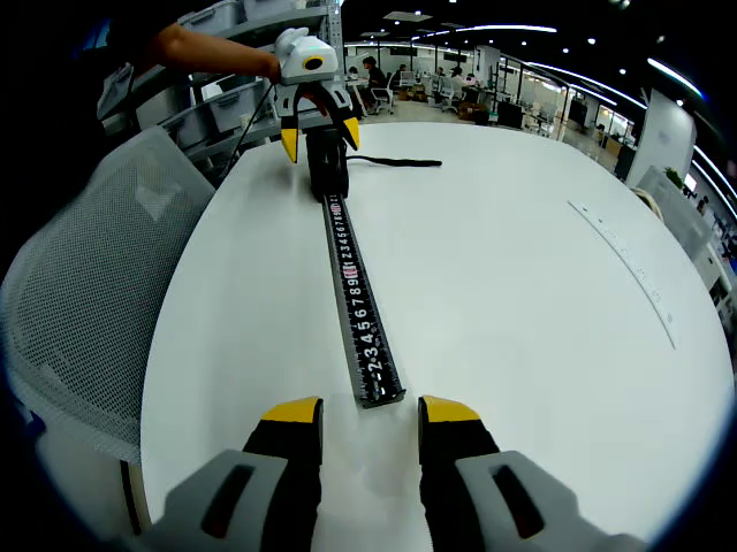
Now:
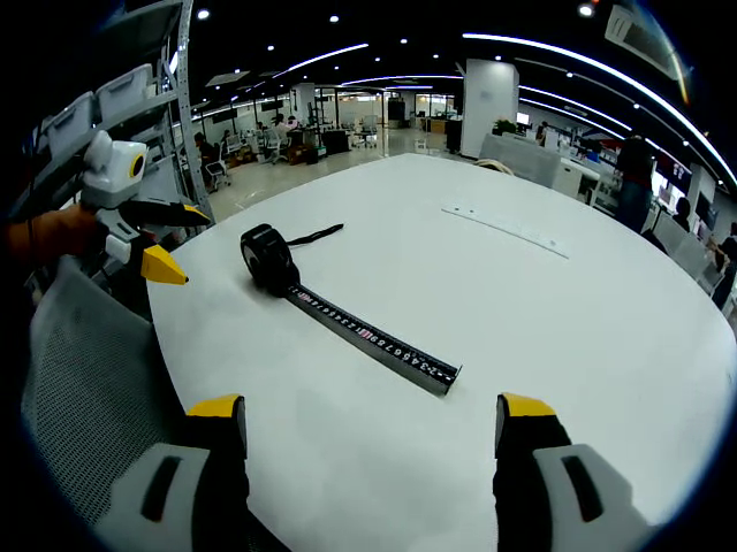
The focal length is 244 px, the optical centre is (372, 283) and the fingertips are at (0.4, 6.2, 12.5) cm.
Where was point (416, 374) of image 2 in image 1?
[352, 357]
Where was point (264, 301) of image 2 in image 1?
[303, 199]
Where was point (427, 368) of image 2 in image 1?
[372, 357]
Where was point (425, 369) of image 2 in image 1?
[367, 357]
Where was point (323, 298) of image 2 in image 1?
[349, 217]
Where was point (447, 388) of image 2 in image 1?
[371, 404]
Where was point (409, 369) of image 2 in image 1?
[351, 345]
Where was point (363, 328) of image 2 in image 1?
[355, 264]
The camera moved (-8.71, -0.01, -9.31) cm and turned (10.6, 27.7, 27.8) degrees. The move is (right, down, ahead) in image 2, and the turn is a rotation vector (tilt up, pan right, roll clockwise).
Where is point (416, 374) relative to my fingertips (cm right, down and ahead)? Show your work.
Same point in image 1: (352, 357)
Lens distortion: small
Without the rotation = (352, 357) rotated by (-10.6, -27.7, -27.8) degrees = (277, 457)
Shift in x = 277 - 416 = -139 px
Pixels from centre = 277 - 372 = -95 px
Depth = (focal length * move right - pixels from centre * move ahead) / shift = (244 * (-8.71) - (-95) * (-9.31)) / (-139) = (-2125.24 - 884.45) / (-139) = -3009.69 / (-139) = 21.7 cm
Right of the camera: about 4.1 cm
Down from the camera: about 8.6 cm
Offset = (right, down, depth) - fingertips = (4.1, 8.6, 21.7) - (0.4, 6.2, 12.5) = (3.7, 2.4, 9.2) cm
Would the fingertips close on that exact spot? no
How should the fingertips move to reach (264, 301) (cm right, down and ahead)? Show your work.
Same point in image 1: (303, 199)
Lens distortion: small
Without the rotation = (303, 199) rotated by (-10.6, -27.7, -27.8) degrees = (117, 314)
Shift in x = 117 - 264 = -147 px
Pixels from centre = 117 - 372 = -255 px
Depth = (focal length * move right - pixels from centre * move ahead) / shift = (244 * (-8.71) - (-255) * (-9.31)) / (-147) = (-2125.24 - 2374.05) / (-147) = -4499.29 / (-147) = 30.6 cm
Right of the camera: about -14.7 cm
Down from the camera: about 2.4 cm
Offset = (right, down, depth) - fingertips = (-14.7, 2.4, 30.6) - (0.4, 6.2, 12.5) = (-15.1, -3.8, 18.1) cm
Would the fingertips close on that exact spot? no
